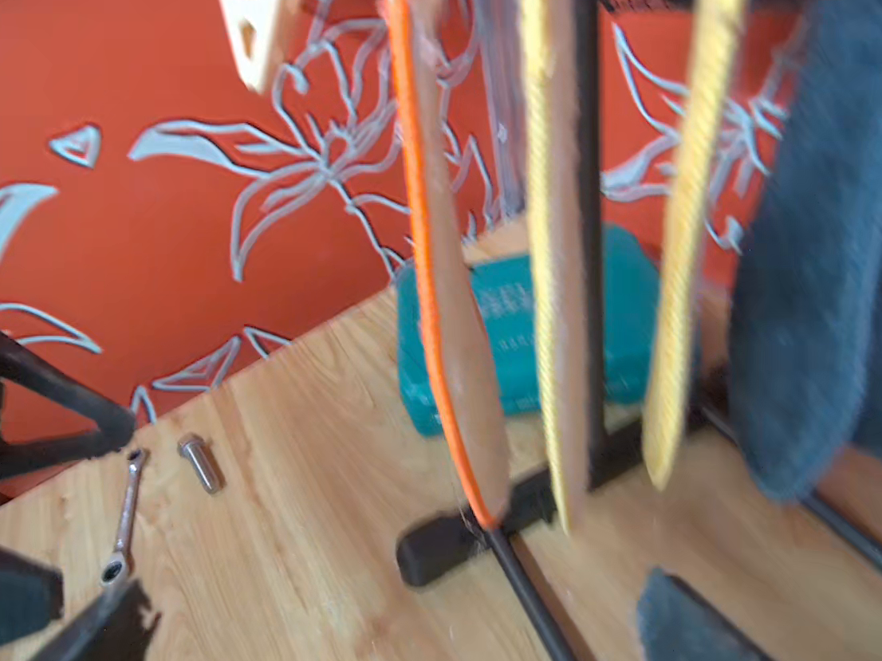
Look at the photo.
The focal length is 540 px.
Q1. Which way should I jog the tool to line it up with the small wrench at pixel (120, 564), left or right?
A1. For the small wrench at pixel (120, 564), it's left.

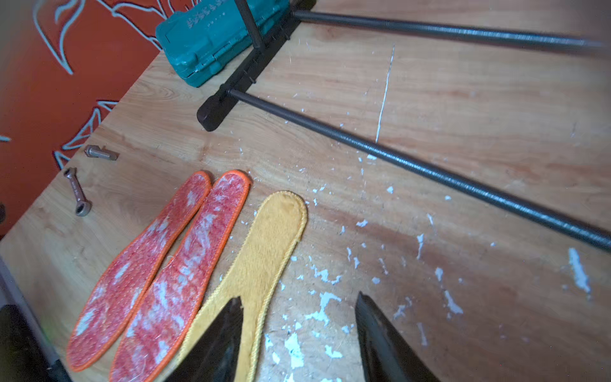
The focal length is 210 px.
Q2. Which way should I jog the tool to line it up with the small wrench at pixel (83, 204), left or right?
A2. For the small wrench at pixel (83, 204), it's left.

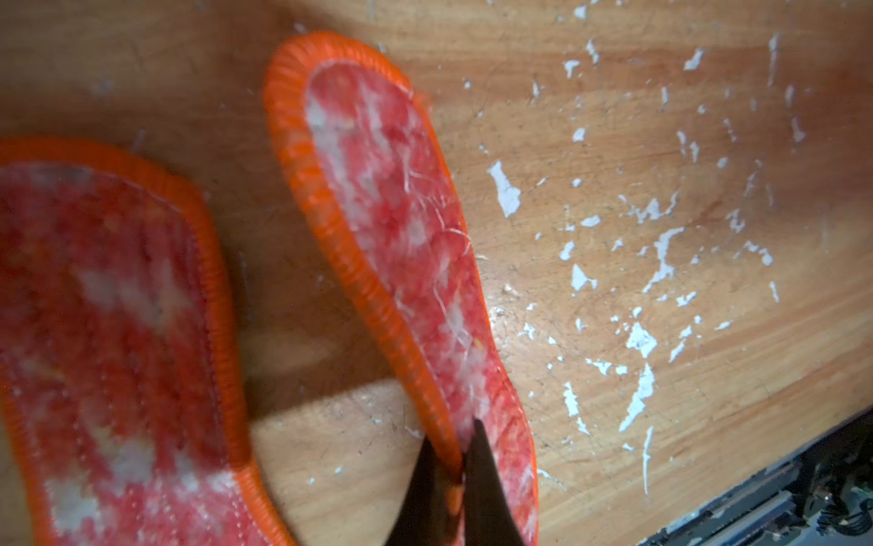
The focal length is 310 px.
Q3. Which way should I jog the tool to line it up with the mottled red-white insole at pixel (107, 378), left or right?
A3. For the mottled red-white insole at pixel (107, 378), it's left.

